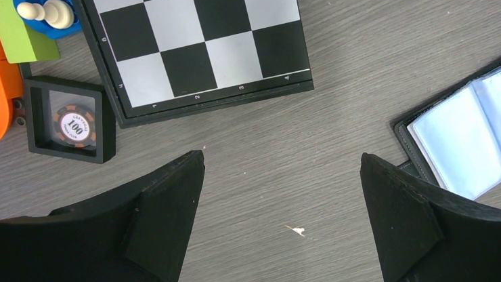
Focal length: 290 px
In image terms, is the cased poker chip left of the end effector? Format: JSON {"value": true}
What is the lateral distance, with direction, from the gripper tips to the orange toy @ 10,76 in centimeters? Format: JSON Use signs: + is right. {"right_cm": -23.1}
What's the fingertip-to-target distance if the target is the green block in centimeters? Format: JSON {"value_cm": 23.6}
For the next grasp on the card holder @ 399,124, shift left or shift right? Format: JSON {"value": "right"}
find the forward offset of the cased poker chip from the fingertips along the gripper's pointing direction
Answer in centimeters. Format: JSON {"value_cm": 9.1}
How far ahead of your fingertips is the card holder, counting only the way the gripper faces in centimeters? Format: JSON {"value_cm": 8.0}
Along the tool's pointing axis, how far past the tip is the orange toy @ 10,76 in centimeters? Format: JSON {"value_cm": 10.7}
